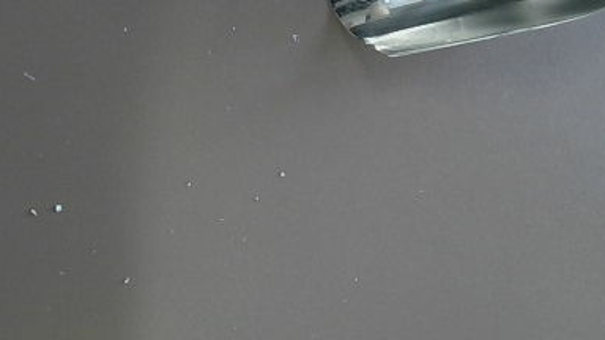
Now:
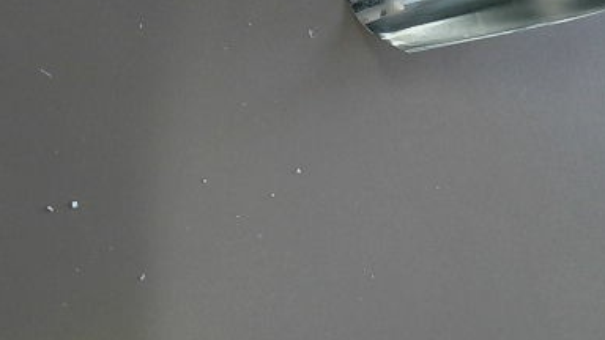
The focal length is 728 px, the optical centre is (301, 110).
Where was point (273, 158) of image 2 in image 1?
[257, 161]
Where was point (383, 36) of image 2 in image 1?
[367, 41]
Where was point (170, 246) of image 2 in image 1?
[155, 249]
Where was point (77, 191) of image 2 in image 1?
[61, 194]
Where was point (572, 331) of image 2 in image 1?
[554, 332]
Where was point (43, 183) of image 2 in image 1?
[27, 186]
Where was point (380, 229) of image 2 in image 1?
[364, 231]
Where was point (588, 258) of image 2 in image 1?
[569, 261]
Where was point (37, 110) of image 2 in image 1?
[21, 114]
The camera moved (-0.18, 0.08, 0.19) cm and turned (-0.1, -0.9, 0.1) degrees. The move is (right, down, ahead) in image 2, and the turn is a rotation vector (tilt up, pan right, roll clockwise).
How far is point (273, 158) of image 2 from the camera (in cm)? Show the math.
Same point in image 1: (257, 161)
Lens distortion: small
With the camera's turn undone = (257, 161) rotated by (0.1, 0.9, -0.1) degrees = (269, 160)
Disparity in x = 269 - 273 = -4 px, too small to triangulate
Depth by eye ≈ 33.6 cm
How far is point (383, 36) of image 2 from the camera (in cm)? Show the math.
Same point in image 1: (367, 41)
Lens distortion: small
With the camera's turn undone = (367, 41) rotated by (0.1, 0.9, -0.1) degrees = (378, 39)
Disparity in x = 378 - 383 = -5 px, too small to triangulate
Depth by eye ≈ 32.8 cm
